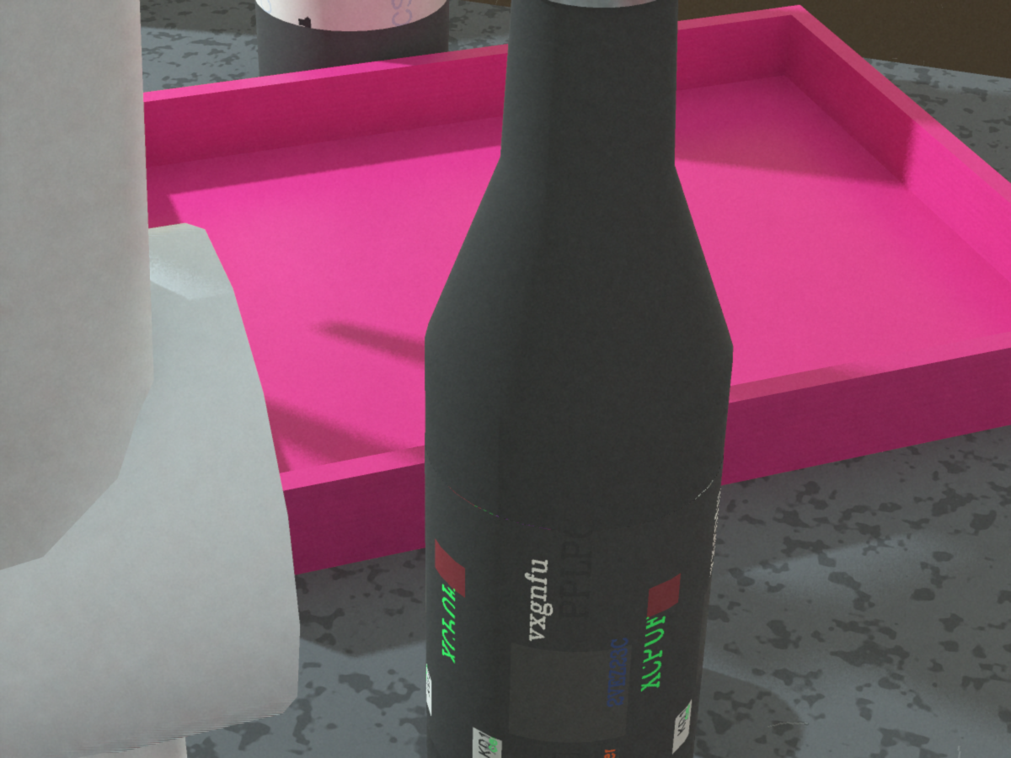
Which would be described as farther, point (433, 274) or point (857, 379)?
point (433, 274)

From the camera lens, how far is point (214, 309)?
0.258 m

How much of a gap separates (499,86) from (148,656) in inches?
20.60

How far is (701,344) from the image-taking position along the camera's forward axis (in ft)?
1.188

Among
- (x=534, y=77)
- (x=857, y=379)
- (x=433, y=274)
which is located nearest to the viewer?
(x=534, y=77)

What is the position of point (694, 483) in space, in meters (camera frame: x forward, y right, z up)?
(0.374, 0.036, -0.020)

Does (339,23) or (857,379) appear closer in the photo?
(857,379)

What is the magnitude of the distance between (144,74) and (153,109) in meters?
0.090

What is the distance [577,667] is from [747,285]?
293 mm

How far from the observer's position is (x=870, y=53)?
2.267 metres

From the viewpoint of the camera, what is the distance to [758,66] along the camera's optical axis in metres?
0.788

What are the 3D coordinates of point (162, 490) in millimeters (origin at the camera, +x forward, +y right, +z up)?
(248, -44, -14)

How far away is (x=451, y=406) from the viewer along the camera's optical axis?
367mm

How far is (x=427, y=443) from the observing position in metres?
0.386

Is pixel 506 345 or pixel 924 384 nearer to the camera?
pixel 506 345

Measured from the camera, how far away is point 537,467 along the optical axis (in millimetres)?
361

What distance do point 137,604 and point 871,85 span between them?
0.532m

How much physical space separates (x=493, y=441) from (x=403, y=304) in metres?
0.286

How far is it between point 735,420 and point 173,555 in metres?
0.329

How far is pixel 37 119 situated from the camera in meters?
0.194

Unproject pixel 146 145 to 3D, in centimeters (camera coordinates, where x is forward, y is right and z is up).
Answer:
(71.5, -13.1, 8.6)

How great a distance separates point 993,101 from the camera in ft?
2.577

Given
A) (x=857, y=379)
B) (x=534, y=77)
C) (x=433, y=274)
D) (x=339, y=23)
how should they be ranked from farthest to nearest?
(x=339, y=23) → (x=433, y=274) → (x=857, y=379) → (x=534, y=77)
